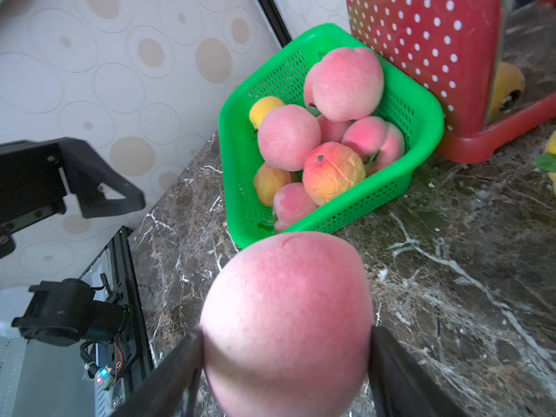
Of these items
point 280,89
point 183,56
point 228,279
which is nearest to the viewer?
point 228,279

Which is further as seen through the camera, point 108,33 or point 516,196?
point 108,33

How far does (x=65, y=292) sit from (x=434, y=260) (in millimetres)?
548

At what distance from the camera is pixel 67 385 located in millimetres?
498

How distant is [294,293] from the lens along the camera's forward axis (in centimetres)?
8.2

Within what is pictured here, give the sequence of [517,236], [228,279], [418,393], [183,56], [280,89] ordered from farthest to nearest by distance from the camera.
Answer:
[183,56] > [280,89] > [517,236] > [228,279] > [418,393]

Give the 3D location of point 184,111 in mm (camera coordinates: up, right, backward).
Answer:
(260, -267, -680)

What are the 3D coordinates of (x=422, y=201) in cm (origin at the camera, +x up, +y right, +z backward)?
(0.8, 18.0, -28.2)

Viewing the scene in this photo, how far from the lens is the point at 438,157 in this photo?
295mm

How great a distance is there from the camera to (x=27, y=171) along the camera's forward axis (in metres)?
0.19

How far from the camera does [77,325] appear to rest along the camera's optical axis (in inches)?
15.73

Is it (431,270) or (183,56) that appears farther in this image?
(183,56)

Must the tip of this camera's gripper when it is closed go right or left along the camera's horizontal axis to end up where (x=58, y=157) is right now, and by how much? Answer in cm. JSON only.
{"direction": "left", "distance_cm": 19.1}

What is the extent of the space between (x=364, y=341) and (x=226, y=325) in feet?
0.17

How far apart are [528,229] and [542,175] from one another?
0.06m

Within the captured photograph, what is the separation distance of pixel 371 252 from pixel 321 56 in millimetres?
369

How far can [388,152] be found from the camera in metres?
0.27

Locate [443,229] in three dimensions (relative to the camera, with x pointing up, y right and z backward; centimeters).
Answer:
(-2.2, 18.8, -25.7)

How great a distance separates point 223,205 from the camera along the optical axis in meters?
0.50

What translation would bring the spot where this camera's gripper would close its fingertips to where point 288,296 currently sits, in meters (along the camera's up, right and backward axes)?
(0.021, -0.001, 0.014)

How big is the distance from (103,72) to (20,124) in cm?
19.5

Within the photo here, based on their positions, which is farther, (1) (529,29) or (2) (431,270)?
(1) (529,29)

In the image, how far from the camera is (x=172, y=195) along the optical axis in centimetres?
64.1

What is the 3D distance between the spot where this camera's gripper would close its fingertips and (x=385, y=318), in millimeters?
200

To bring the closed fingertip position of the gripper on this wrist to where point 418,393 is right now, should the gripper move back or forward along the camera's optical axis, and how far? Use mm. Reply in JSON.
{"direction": "back", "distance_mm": 32}

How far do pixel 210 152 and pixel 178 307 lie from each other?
373 millimetres

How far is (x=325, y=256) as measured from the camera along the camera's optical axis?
0.299 feet
